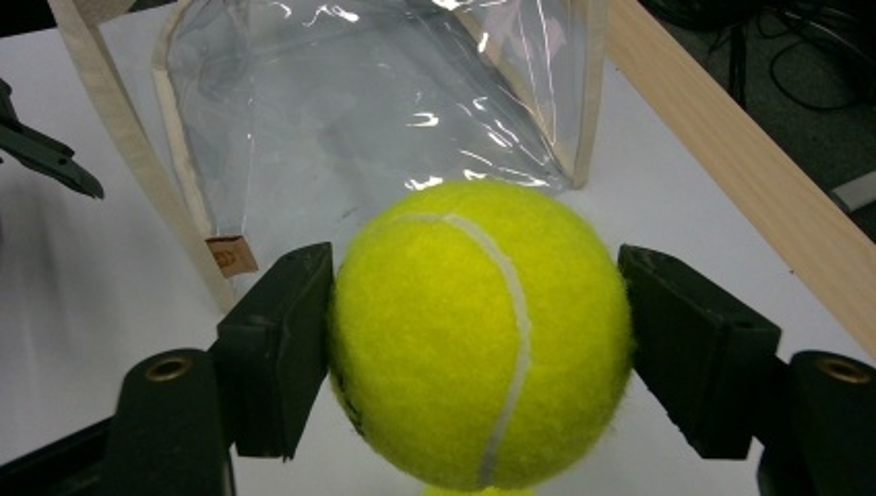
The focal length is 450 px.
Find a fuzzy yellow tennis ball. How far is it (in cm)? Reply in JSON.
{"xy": [482, 333], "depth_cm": 7.4}
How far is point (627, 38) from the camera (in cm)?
41.6
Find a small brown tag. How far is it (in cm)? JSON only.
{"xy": [230, 246], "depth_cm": 22.4}
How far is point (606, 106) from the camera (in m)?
0.35
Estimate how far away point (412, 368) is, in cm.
7.5
